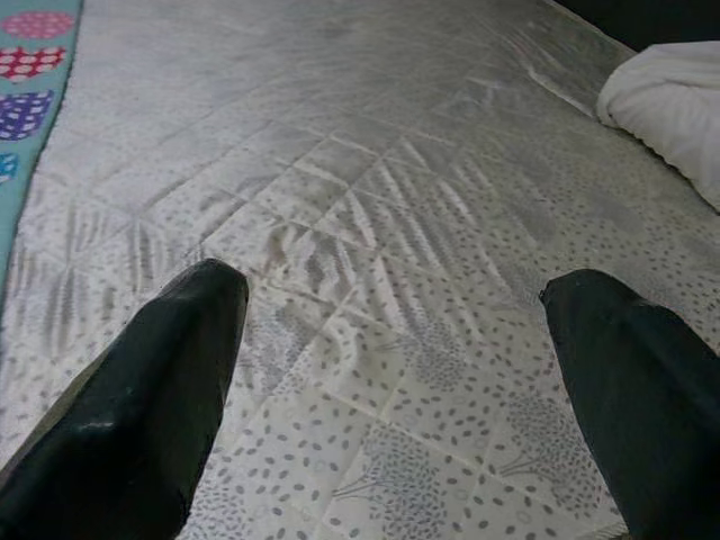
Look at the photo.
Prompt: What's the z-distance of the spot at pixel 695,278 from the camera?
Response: ~618 mm.

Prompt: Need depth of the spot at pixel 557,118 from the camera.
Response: ~892 mm.

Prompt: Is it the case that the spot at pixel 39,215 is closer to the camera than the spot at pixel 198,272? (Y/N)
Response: N.

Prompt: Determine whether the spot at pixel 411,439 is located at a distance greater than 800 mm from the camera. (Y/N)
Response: N.

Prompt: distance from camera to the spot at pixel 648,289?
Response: ~591 mm.

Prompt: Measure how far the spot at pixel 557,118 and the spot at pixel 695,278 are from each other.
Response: ~416 mm.

